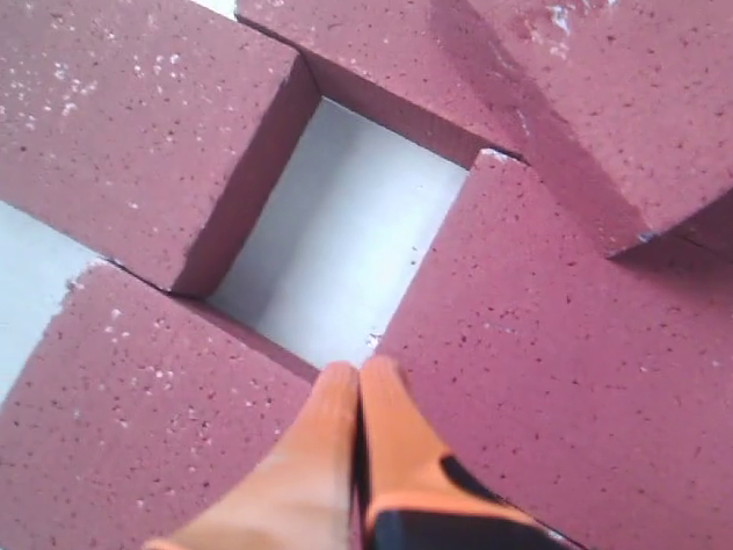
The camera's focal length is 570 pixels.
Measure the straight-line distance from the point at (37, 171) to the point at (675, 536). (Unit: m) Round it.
0.29 metres
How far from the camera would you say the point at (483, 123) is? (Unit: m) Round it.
0.24 metres
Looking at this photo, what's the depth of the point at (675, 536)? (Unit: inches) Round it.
8 inches
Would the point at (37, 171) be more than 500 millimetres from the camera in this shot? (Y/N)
N
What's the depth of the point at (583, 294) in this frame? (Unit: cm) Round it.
22 centimetres
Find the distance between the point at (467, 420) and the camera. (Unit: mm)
222 millimetres
